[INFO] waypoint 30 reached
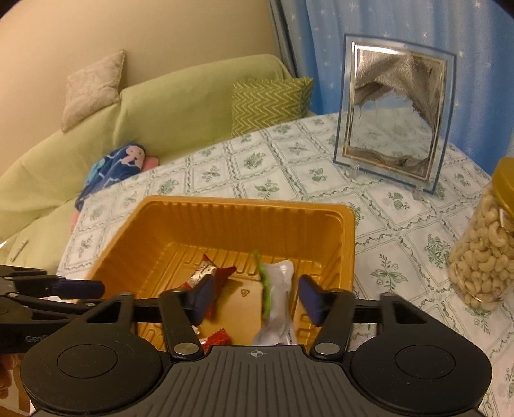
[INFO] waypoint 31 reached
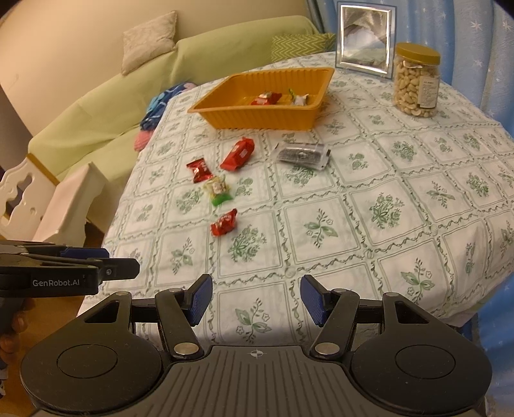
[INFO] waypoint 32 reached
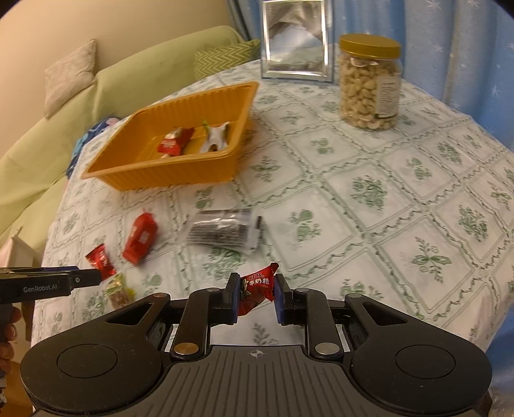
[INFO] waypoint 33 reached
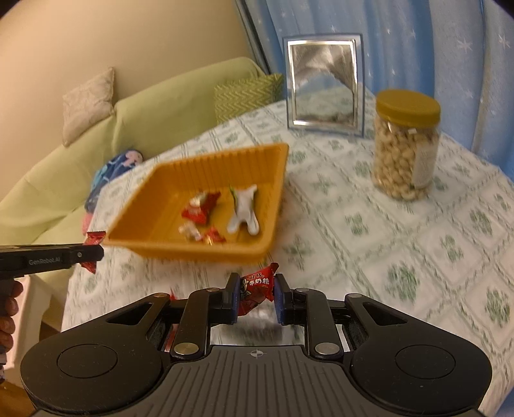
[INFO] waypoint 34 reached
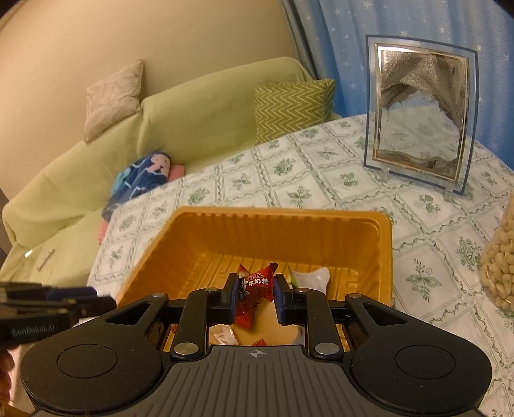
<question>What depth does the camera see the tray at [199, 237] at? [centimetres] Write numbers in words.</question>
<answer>thirty-three centimetres</answer>
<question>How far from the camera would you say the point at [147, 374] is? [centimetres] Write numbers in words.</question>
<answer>four centimetres</answer>
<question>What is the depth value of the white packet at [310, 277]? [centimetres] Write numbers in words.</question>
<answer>twenty-five centimetres</answer>
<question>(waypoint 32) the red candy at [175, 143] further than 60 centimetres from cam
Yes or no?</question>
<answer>no</answer>
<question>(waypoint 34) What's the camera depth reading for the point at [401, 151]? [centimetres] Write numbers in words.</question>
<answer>thirty centimetres</answer>
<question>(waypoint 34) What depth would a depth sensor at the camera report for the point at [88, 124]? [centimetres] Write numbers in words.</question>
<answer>one hundred nine centimetres</answer>
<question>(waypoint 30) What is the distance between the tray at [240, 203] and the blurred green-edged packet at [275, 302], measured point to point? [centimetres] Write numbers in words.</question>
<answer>eleven centimetres</answer>
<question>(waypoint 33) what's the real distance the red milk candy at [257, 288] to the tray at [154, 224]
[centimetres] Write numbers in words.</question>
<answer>thirty-four centimetres</answer>
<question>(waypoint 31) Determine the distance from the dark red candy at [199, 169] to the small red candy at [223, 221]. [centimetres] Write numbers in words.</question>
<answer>fourteen centimetres</answer>
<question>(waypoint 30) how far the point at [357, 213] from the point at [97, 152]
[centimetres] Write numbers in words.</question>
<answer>one hundred forty centimetres</answer>
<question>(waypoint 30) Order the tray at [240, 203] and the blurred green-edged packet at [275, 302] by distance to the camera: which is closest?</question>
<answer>the blurred green-edged packet</answer>
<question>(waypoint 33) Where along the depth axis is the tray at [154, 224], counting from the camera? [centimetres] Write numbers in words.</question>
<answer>forty-one centimetres</answer>
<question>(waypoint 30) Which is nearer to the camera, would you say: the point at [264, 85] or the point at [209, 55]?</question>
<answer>the point at [264, 85]</answer>
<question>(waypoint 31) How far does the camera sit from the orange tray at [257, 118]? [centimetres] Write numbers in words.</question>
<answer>forty-two centimetres</answer>
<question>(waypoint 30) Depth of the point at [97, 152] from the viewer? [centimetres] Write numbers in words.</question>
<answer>one hundred thirteen centimetres</answer>
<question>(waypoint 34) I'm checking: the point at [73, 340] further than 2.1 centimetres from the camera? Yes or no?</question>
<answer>yes</answer>
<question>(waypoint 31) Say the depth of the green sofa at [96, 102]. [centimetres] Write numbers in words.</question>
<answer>one hundred thirty-nine centimetres</answer>
